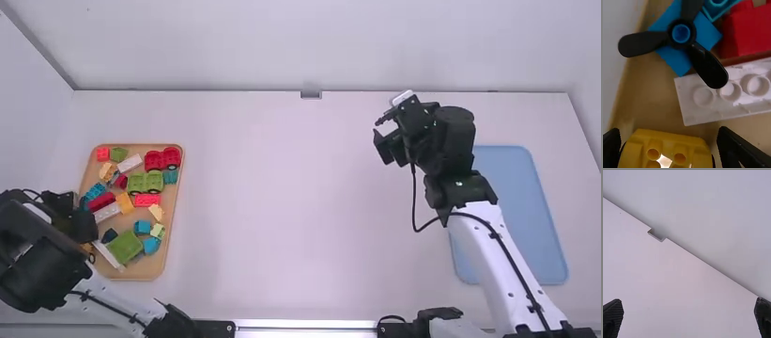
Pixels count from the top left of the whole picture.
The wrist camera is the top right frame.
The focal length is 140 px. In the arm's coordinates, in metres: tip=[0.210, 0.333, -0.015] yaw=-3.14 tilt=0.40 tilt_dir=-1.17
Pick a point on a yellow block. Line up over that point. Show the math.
Yellow block: pixel (667, 151)
Where the gripper would land: (669, 134)
Offset right in the image ~ 0.000 m
Offset up in the image ~ -0.005 m
Image right, in the arm's axes = (cos(yaw), sin(yaw)) = (cos(-3.14), sin(-3.14)) = (-1.000, -0.002)
Image up, in the arm's axes = (-sin(yaw), cos(yaw)) = (0.002, -1.000)
Move = offset right * image right + offset up * image up = 0.000 * (-1.000, -0.002) + (-0.005) * (0.002, -1.000) = (0.000, 0.005) m
Target = tip + move = (0.210, 0.333) + (0.000, 0.005) = (0.210, 0.338) m
Length of the move = sqrt(0.000**2 + 0.005**2) = 0.005 m
Lined up to begin with (within 0.02 m)? 0.005 < 0.02, so yes
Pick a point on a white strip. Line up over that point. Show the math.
White strip: pixel (728, 92)
Where the gripper would land: (669, 134)
Offset right in the image ~ 0.037 m
Offset up in the image ~ 0.030 m
Image right, in the arm's axes = (cos(yaw), sin(yaw)) = (cos(-3.14), sin(-3.14)) = (-1.000, -0.002)
Image up, in the arm's axes = (-sin(yaw), cos(yaw)) = (0.002, -1.000)
Move = offset right * image right + offset up * image up = 0.037 * (-1.000, -0.002) + 0.030 * (0.002, -1.000) = (-0.037, -0.030) m
Target = tip + move = (0.210, 0.333) + (-0.037, -0.030) = (0.173, 0.303) m
Length of the move = sqrt((-0.037)**2 + (-0.030)**2) = 0.048 m
Lined up to begin with (within 0.02 m)? 0.048 >= 0.02, so no
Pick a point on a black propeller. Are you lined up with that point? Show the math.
Black propeller: pixel (681, 33)
Where the gripper would land: (669, 134)
Offset right in the image ~ 0.009 m
Offset up in the image ~ 0.062 m
Image right, in the arm's axes = (cos(yaw), sin(yaw)) = (cos(-3.14), sin(-3.14)) = (-1.000, -0.002)
Image up, in the arm's axes = (-sin(yaw), cos(yaw)) = (0.002, -1.000)
Move = offset right * image right + offset up * image up = 0.009 * (-1.000, -0.002) + 0.062 * (0.002, -1.000) = (-0.009, -0.062) m
Target = tip + move = (0.210, 0.333) + (-0.009, -0.062) = (0.201, 0.271) m
Length of the move = sqrt((-0.009)**2 + (-0.062)**2) = 0.063 m
Lined up (within 0.02 m)? 0.063 >= 0.02, so no
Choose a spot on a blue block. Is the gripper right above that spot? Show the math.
Blue block: pixel (672, 59)
Where the gripper would land: (669, 134)
Offset right in the image ~ 0.004 m
Offset up in the image ~ 0.050 m
Image right, in the arm's axes = (cos(yaw), sin(yaw)) = (cos(-3.14), sin(-3.14)) = (-1.000, -0.002)
Image up, in the arm's axes = (-sin(yaw), cos(yaw)) = (0.002, -1.000)
Move = offset right * image right + offset up * image up = 0.004 * (-1.000, -0.002) + 0.050 * (0.002, -1.000) = (-0.004, -0.050) m
Target = tip + move = (0.210, 0.333) + (-0.004, -0.050) = (0.206, 0.283) m
Length of the move = sqrt((-0.004)**2 + (-0.050)**2) = 0.050 m
Lined up (within 0.02 m)? 0.050 >= 0.02, so no
